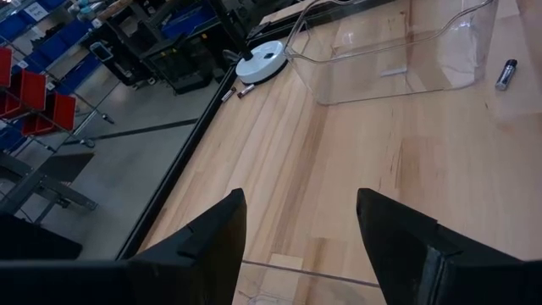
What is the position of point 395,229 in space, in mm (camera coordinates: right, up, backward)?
(34, -21, -76)

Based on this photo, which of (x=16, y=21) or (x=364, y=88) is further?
(x=16, y=21)

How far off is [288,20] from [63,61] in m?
4.440

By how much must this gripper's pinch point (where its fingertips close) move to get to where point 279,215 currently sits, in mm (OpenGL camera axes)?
(-2, -59, -246)

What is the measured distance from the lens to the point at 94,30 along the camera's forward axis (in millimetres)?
3549

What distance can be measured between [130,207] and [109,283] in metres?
2.453

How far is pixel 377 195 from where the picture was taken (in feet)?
0.315

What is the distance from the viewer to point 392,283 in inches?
3.14

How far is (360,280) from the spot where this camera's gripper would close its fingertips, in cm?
19.7

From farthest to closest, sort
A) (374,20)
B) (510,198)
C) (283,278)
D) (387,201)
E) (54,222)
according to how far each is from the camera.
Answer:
(54,222) → (374,20) → (283,278) → (510,198) → (387,201)

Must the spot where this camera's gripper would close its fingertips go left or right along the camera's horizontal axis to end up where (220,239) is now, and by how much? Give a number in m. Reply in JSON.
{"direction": "left", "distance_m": 0.024}

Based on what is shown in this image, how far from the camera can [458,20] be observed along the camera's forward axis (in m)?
0.277

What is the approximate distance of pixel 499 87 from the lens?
1.034 feet

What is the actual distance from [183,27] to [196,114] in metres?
1.136

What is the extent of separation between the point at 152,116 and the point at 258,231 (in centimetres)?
320.9

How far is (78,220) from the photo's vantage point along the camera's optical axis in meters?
2.488

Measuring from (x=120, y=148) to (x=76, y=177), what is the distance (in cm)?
67.0

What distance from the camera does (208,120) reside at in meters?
0.601

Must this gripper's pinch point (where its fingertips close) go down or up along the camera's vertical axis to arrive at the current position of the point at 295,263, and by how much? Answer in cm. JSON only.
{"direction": "down", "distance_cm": 10.1}

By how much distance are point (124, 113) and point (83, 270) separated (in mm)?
4276

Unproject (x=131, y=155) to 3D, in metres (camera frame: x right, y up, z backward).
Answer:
(-1.452, -0.005, -2.809)

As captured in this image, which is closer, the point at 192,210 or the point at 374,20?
the point at 192,210

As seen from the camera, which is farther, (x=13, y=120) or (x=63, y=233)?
(x=13, y=120)

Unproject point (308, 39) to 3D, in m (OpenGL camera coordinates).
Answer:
(0.061, 0.198, -0.467)

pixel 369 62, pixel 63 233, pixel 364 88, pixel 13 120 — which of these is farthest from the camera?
pixel 13 120

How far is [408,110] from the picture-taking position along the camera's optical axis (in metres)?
0.362

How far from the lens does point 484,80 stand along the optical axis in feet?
1.096
